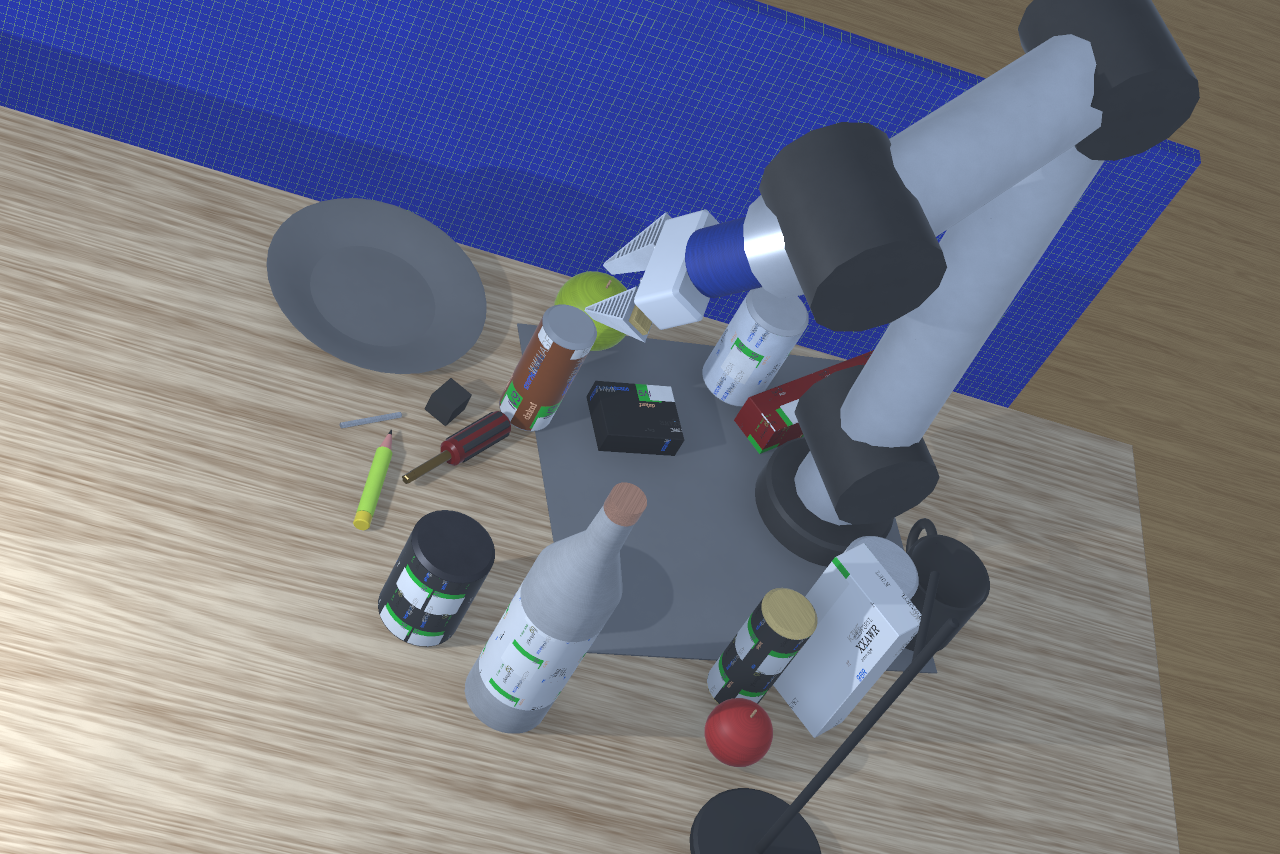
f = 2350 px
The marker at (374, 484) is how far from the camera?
211 centimetres

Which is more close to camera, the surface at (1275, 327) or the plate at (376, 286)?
The plate at (376, 286)

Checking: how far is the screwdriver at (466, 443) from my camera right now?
217 centimetres

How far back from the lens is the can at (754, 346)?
228 centimetres

